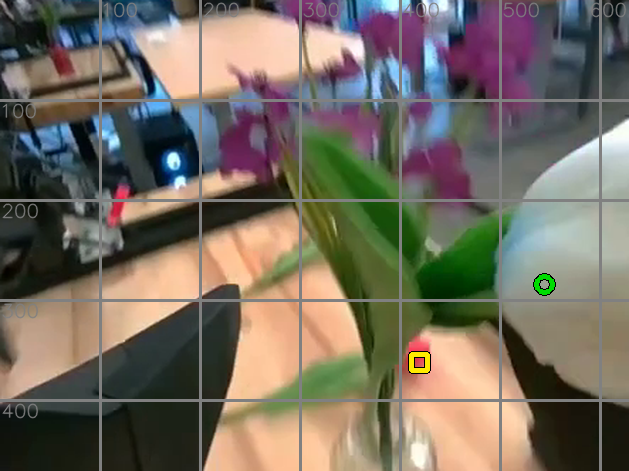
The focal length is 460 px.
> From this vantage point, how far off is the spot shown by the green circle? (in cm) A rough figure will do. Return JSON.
{"answer_cm": 7}
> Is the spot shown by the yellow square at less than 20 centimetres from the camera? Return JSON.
{"answer": false}
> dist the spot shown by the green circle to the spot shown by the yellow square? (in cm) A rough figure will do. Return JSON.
{"answer_cm": 35}
